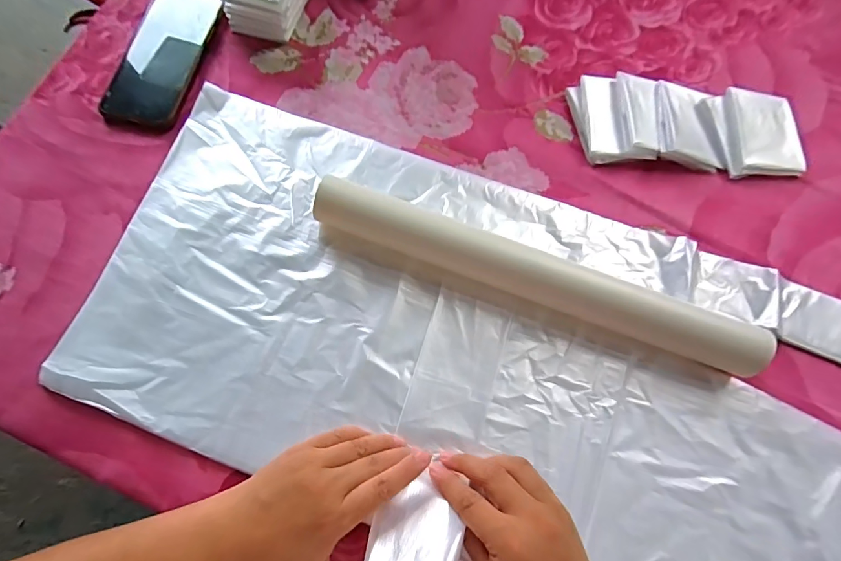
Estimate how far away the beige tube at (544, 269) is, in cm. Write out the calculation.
Edge pixels: (313, 196), (772, 360)
Real size ≈ 38.8 cm
Size in pixels = √((772 − 313)² + (360 − 196)²) = 487 px
Focal length ≈ 420 px
Distance from the camera = focal length × real size / size in pixels = 420 × 38.8 / 487 = 33.5 cm
